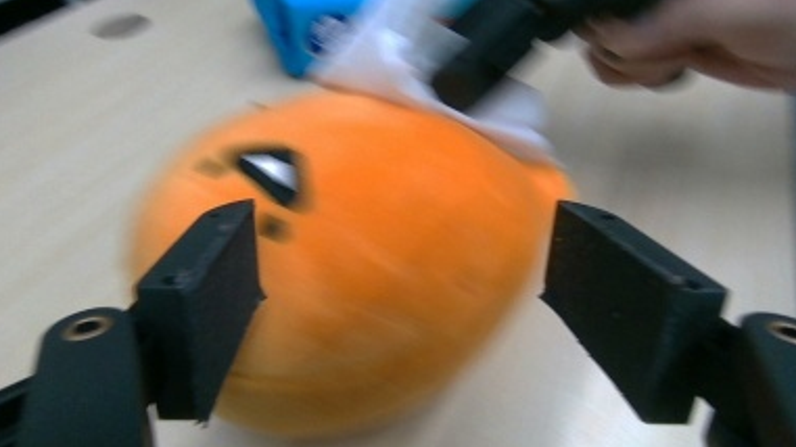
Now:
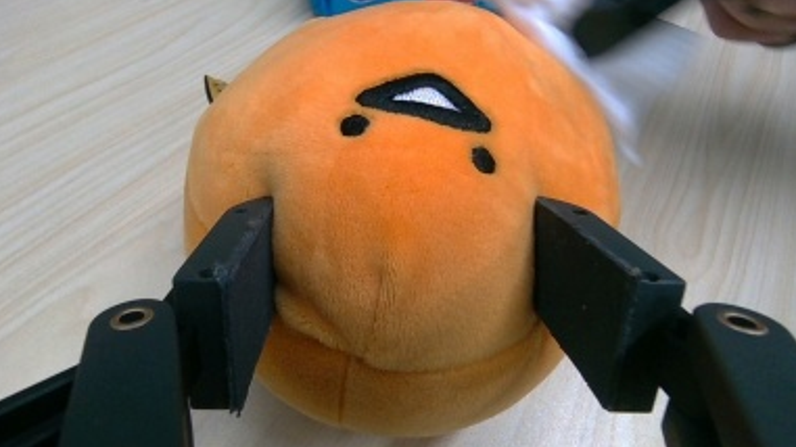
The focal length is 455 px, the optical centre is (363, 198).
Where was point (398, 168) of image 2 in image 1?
[308, 221]
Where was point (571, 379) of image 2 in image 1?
[517, 371]
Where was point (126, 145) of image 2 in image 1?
[132, 212]
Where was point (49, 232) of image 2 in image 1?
[74, 295]
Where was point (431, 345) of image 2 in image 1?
[347, 350]
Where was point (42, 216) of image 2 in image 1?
[68, 281]
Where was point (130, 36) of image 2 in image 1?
[130, 115]
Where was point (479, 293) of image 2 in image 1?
[379, 307]
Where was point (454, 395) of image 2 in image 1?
[376, 388]
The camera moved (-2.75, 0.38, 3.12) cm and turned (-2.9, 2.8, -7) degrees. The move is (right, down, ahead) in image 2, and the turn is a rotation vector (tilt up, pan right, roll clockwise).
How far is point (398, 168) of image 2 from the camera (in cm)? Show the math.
Match in image 1: (308, 221)
Lens distortion: small
Without the rotation = (308, 221) rotated by (2.9, -2.8, 7) degrees = (284, 190)
Disparity in x = 284 - 398 = -114 px
Pixels from centre = 284 - 363 = -79 px
Depth = (focal length * move right - pixels from centre * move ahead) / disparity = (455 * (-2.75) - (-79) * 3.12) / (-114) = (-1251.25 - (-246.48)) / (-114) = -1004.77 / (-114) = 8.8 cm
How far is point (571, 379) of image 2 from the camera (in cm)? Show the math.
Match in image 1: (517, 371)
Lens distortion: small
Without the rotation = (517, 371) rotated by (2.9, -2.8, 7) degrees = (470, 358)
Disparity in x = 470 - 571 = -101 px
Pixels from centre = 470 - 363 = 107 px
Depth = (focal length * move right - pixels from centre * move ahead) / disparity = (455 * (-2.75) - 107 * 3.12) / (-101) = (-1251.25 - 333.84) / (-101) = -1585.09 / (-101) = 15.7 cm
